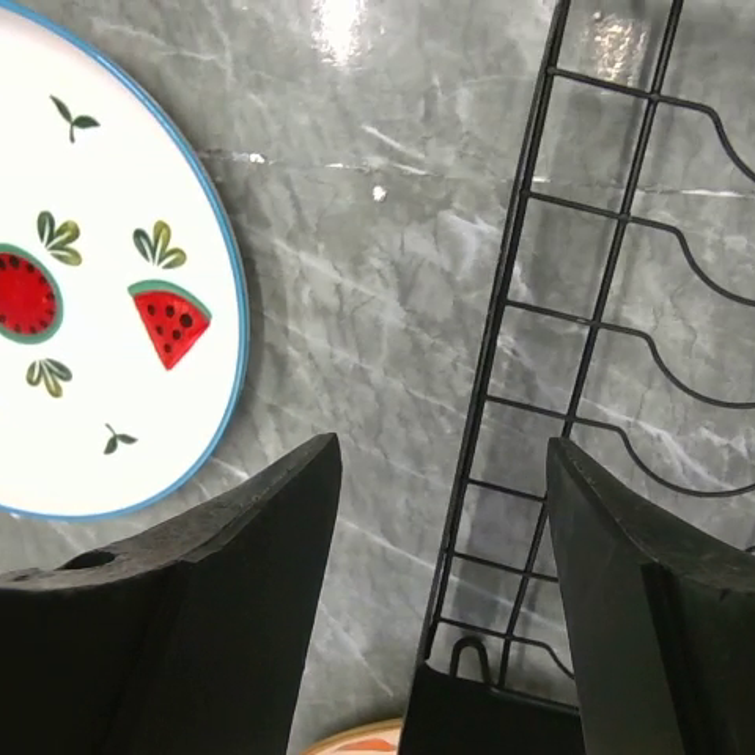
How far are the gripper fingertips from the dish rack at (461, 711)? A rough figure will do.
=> 17 centimeters
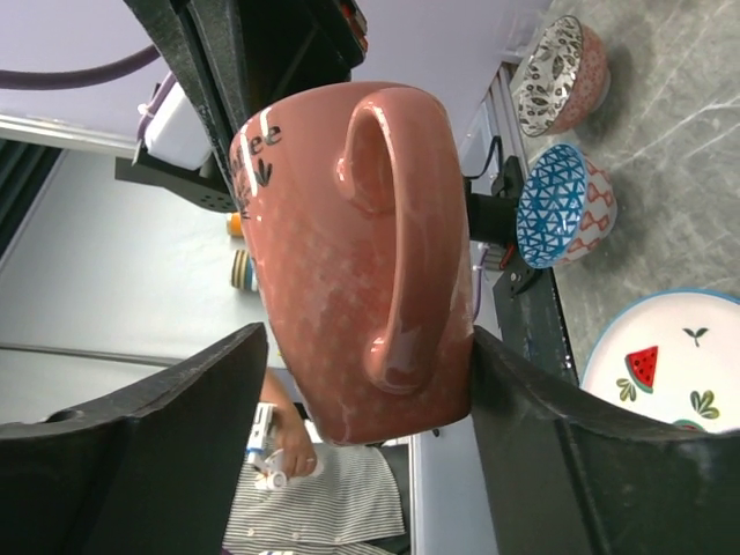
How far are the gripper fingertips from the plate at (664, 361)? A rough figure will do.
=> 28 centimeters
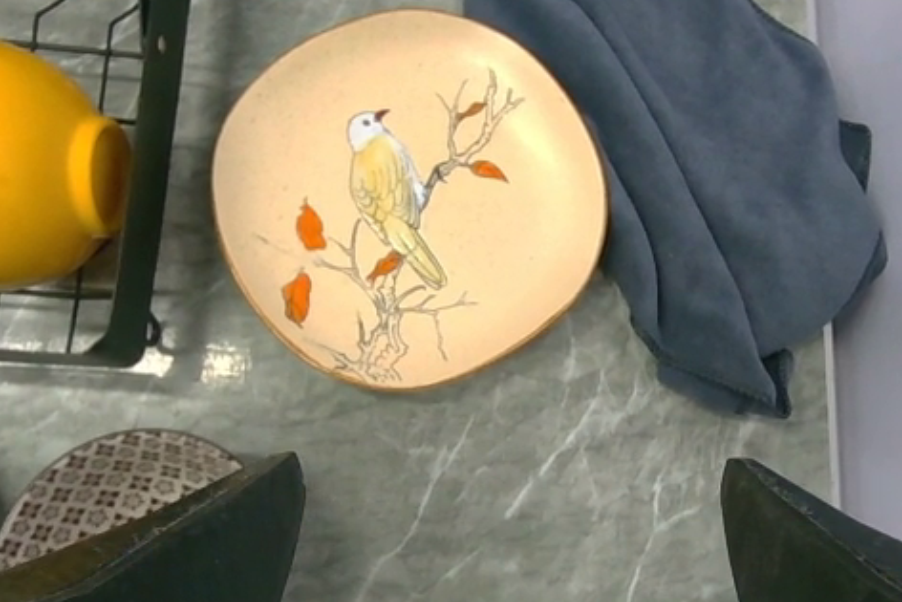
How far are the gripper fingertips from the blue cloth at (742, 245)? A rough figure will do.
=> 31 centimeters
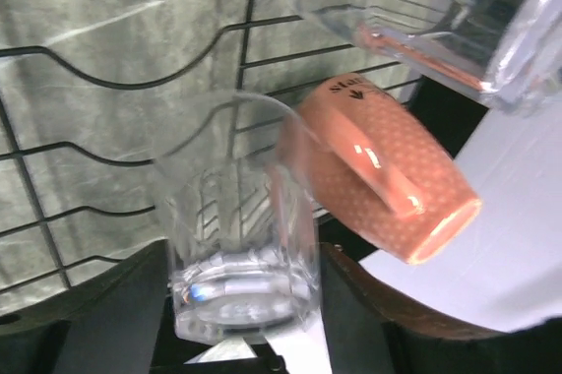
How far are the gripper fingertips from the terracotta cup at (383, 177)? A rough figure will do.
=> 7 centimeters
